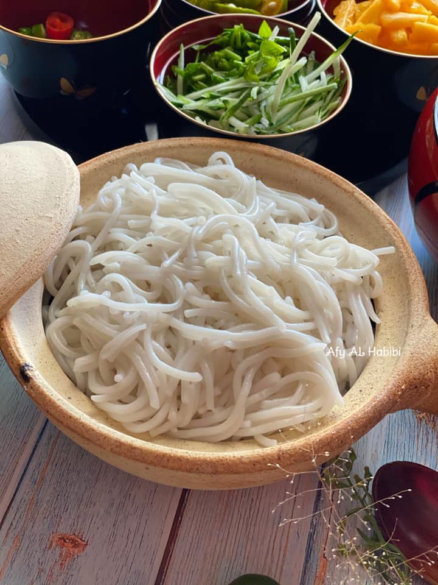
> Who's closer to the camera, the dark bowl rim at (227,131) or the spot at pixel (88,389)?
spot at pixel (88,389)
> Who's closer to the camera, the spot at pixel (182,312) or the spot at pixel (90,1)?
spot at pixel (182,312)
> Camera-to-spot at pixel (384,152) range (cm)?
55.0
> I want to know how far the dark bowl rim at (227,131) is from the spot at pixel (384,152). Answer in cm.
11.5
